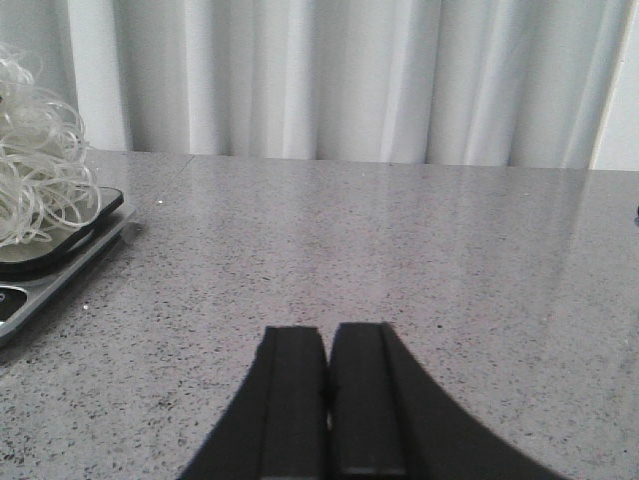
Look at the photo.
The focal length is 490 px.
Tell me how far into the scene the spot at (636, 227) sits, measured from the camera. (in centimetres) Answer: 49.9 centimetres
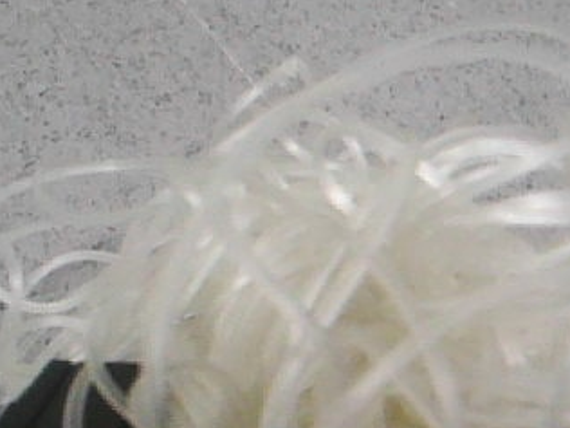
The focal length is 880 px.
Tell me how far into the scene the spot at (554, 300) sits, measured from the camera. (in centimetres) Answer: 11.6 centimetres
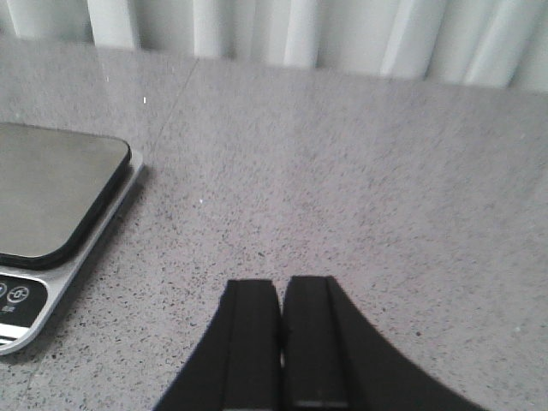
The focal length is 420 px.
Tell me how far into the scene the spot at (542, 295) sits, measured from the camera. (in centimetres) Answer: 32.5 centimetres
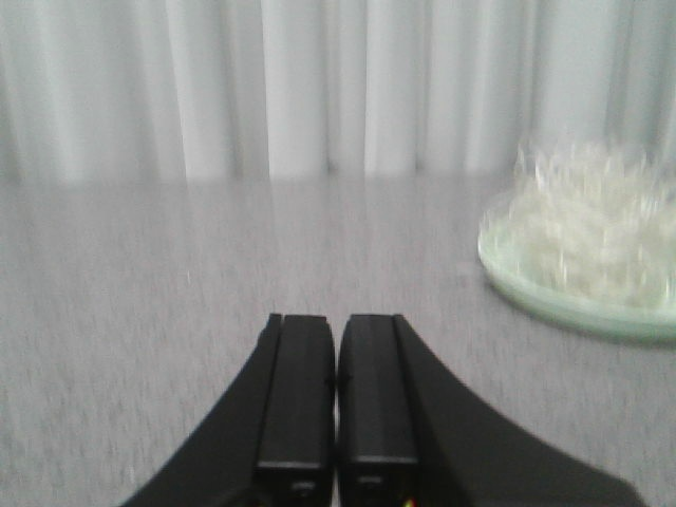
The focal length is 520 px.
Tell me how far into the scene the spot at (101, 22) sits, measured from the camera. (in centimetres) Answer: 66.9 centimetres
